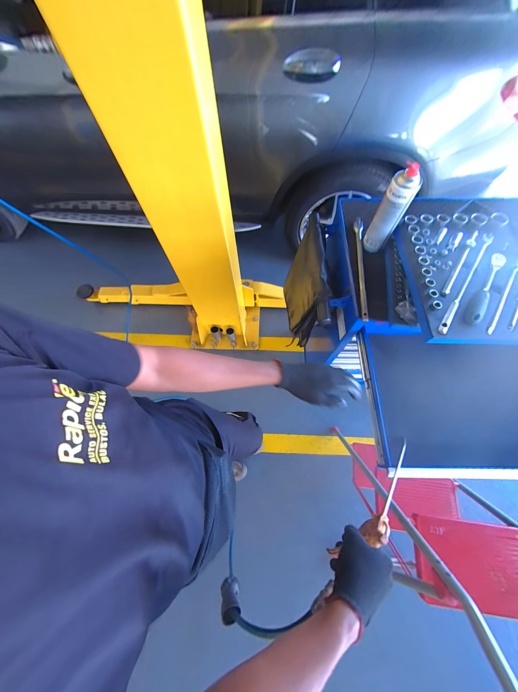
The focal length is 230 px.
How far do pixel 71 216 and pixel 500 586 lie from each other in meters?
2.69

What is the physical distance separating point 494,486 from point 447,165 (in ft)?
5.67

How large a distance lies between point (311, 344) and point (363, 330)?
90.7 centimetres

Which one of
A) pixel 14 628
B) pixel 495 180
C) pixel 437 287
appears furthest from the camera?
pixel 495 180

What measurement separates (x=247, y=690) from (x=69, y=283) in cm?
216.5

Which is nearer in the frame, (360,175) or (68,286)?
(360,175)

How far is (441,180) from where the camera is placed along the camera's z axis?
126.0 cm

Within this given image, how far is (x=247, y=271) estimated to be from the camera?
201.7 centimetres

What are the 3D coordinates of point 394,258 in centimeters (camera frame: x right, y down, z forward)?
(38.4, -24.5, 66.4)

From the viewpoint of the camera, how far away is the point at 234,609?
470mm

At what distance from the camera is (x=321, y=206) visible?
1535 millimetres

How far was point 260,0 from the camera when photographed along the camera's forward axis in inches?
56.26

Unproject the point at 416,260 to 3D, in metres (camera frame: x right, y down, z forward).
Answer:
(0.410, -0.220, 0.612)

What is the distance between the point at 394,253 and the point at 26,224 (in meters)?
2.38

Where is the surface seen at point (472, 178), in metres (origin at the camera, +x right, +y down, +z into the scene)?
(1.143, -0.888, 1.267)

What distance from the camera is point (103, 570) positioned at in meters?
0.18

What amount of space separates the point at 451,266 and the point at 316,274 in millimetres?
339

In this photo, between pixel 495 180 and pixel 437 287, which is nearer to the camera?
pixel 437 287

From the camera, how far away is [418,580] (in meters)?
0.56

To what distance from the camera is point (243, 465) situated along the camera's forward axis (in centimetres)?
132.0

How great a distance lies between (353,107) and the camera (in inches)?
42.25

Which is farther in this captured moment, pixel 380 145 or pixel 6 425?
pixel 380 145

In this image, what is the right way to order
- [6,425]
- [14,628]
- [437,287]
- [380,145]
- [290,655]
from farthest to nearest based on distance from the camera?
[380,145], [437,287], [290,655], [6,425], [14,628]
